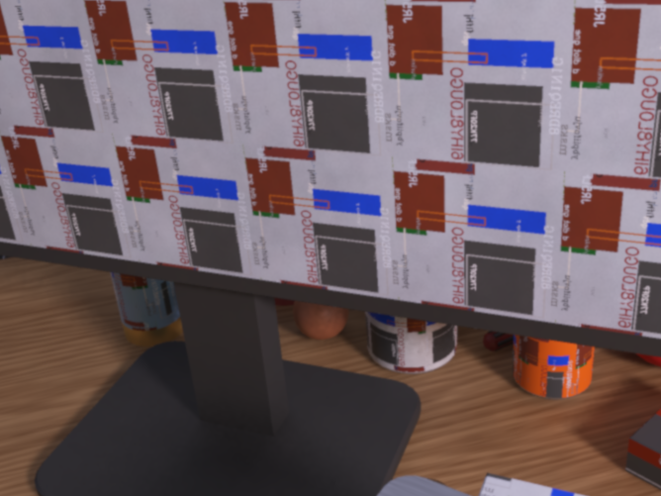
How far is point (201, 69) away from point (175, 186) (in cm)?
7.4

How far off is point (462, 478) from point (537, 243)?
0.620ft

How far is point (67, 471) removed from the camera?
1.820 ft

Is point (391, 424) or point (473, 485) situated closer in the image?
point (473, 485)

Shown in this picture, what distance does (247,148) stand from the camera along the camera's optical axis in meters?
0.452

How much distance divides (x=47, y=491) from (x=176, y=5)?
31.1 centimetres

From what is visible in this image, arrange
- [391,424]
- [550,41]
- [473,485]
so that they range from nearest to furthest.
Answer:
[550,41] → [473,485] → [391,424]

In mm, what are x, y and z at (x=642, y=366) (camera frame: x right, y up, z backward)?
(220, -83, -619)

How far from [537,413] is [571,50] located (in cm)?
29.3

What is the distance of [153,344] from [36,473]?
6.01 inches

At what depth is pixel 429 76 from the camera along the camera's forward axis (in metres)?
0.396

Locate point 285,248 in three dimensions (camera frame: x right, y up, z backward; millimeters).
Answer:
(-25, -1, -476)

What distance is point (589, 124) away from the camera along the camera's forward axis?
0.380m

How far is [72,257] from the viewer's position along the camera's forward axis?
54.2cm

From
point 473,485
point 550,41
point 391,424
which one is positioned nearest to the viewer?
point 550,41

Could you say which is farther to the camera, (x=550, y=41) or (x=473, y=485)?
(x=473, y=485)

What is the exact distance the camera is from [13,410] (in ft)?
2.061

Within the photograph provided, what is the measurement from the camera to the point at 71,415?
61.9 cm

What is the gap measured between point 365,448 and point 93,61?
0.286m

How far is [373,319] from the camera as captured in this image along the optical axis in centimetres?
61.9

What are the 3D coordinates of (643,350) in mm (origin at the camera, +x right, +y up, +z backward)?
(152, -50, -427)

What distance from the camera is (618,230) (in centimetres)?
40.0
